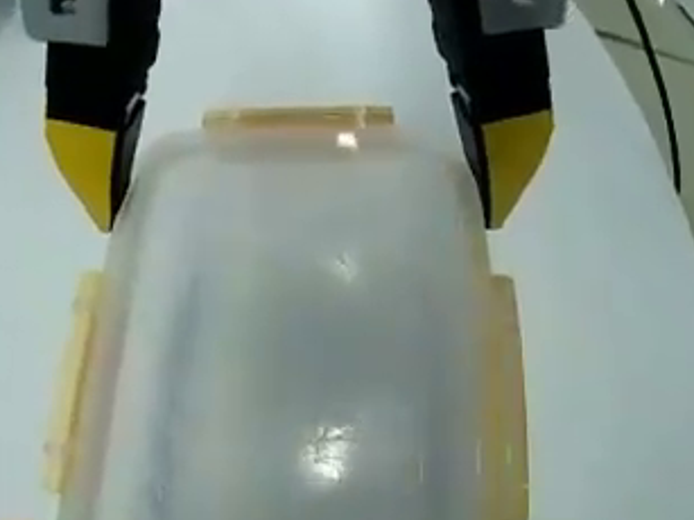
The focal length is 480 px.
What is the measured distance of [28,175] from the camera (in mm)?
238

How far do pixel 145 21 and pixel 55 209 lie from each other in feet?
0.578

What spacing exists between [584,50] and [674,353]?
0.223 meters

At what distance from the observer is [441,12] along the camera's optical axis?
0.097 metres

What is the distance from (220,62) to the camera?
0.279m

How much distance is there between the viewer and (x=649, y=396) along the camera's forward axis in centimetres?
17.8

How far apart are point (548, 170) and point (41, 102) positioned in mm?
323

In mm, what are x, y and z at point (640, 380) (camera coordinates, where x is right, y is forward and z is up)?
(135, 181, -49)

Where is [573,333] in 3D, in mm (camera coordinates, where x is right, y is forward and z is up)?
(100, 192, -29)

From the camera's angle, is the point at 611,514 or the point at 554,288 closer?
the point at 611,514

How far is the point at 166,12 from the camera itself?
31.8 cm

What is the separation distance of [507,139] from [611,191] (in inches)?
6.37

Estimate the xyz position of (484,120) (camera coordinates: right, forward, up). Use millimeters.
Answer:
(33, 107, 33)

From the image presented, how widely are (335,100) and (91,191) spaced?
0.171 meters

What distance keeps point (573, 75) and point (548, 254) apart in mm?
152

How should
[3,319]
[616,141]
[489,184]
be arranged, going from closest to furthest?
1. [489,184]
2. [3,319]
3. [616,141]

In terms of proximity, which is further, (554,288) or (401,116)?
(401,116)

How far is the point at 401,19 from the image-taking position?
30.2 centimetres

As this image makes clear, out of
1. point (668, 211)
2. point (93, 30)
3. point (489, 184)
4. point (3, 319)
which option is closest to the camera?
point (93, 30)

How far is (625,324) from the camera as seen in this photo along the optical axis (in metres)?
0.194

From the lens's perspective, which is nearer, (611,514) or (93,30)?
(93,30)

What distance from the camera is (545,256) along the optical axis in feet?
0.690

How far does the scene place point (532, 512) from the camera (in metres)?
0.156
